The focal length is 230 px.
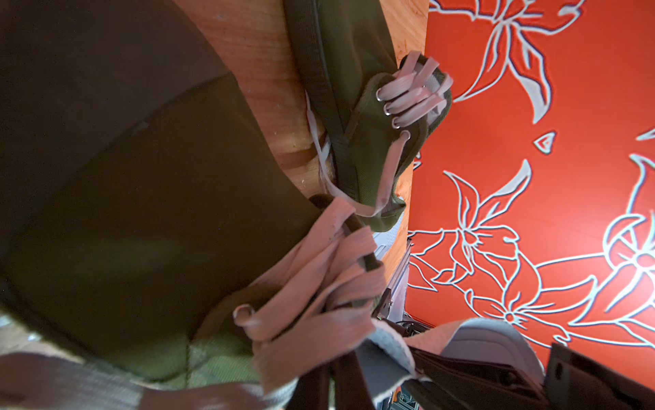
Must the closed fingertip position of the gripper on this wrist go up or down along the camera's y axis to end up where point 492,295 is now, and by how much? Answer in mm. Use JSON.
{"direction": "down", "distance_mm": 200}

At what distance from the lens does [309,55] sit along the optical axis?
0.159m

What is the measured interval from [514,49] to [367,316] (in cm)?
64.1

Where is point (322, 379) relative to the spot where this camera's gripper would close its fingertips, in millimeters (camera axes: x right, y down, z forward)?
(-3, -4, -32)

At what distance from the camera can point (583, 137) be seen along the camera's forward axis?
1.517 feet

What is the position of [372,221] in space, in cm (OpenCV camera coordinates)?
(4.2, 2.2, 24.0)

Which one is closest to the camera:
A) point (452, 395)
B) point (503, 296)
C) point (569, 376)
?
point (452, 395)

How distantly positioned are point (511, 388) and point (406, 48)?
1.405ft

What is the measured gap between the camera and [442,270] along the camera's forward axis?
2.277 feet

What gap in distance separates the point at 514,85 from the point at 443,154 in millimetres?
192

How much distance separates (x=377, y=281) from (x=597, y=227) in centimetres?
67.0

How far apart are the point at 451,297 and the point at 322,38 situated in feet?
2.512

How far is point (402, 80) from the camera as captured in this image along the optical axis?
0.164 metres

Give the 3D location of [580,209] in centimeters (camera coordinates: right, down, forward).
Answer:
(53.5, 2.3, 49.3)

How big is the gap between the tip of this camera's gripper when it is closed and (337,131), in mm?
141

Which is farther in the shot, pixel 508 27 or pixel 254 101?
pixel 508 27

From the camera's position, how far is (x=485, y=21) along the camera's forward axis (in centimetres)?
49.6

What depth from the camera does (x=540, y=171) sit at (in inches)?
20.14

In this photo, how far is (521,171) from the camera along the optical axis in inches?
20.86

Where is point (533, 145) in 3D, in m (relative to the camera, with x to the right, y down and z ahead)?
(0.445, -0.110, 0.507)

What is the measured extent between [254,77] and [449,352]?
0.252 meters

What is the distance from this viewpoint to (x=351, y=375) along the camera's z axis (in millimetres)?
64

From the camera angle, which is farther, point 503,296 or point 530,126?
point 503,296

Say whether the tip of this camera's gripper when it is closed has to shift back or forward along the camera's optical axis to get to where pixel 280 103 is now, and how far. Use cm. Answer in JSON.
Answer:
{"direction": "forward", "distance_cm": 7.4}

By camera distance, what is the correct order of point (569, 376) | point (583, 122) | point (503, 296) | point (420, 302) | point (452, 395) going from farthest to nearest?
1. point (420, 302)
2. point (503, 296)
3. point (583, 122)
4. point (569, 376)
5. point (452, 395)

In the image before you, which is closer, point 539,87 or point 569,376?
point 569,376

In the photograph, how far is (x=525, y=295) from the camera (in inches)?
23.31
